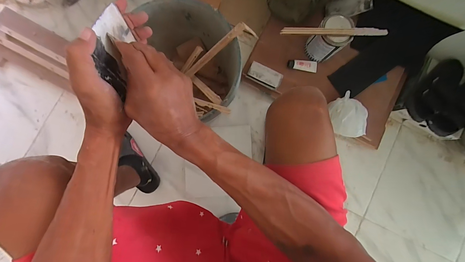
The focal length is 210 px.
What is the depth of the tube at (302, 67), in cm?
73.8
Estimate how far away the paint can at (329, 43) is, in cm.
68.4
